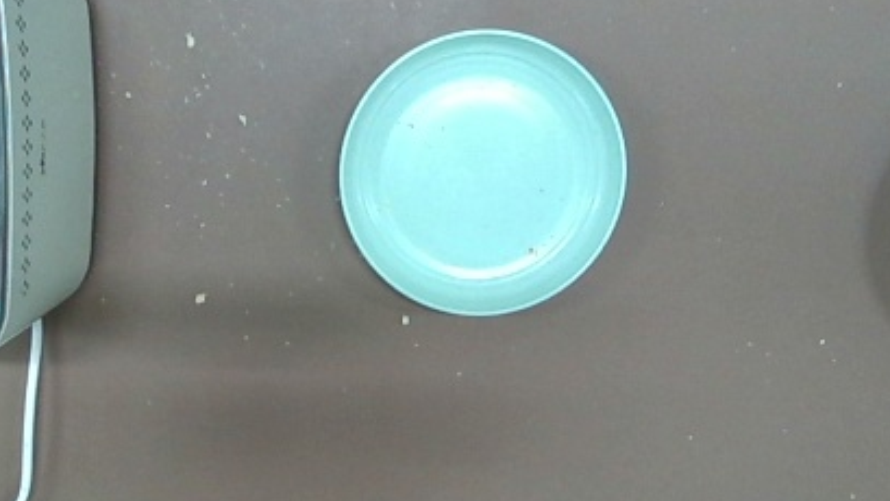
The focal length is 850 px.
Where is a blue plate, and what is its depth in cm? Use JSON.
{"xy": [481, 164], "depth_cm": 60.1}
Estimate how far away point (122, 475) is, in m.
0.65
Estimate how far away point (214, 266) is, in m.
0.62
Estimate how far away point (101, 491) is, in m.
0.65
